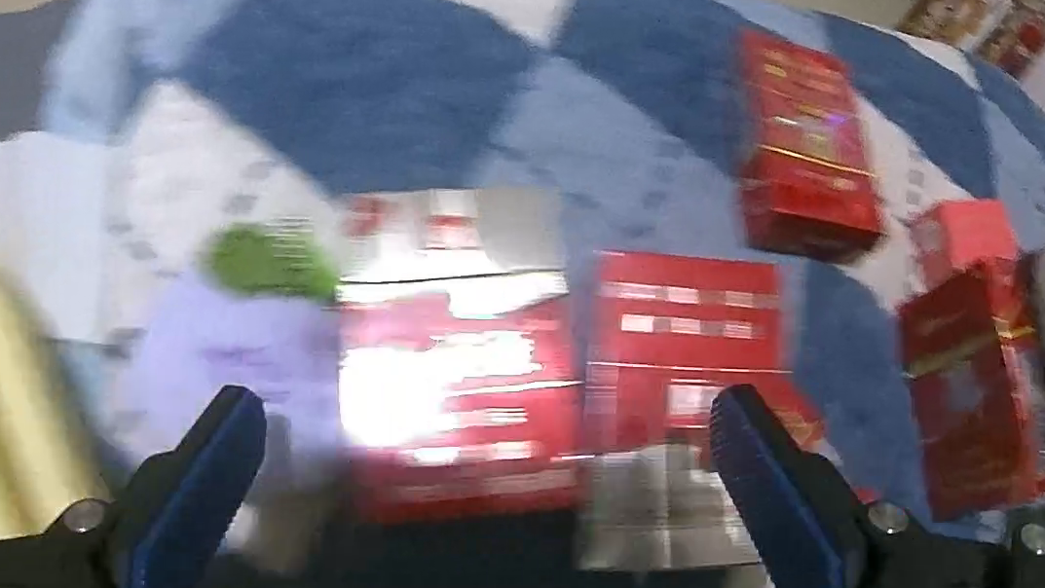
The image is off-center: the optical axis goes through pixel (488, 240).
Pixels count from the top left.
Query: Using the camera axes x right, y down, z forward, what are the x, y, z coordinates of the red pack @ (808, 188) in inches?
Result: (4.3, -0.5, 7.1)
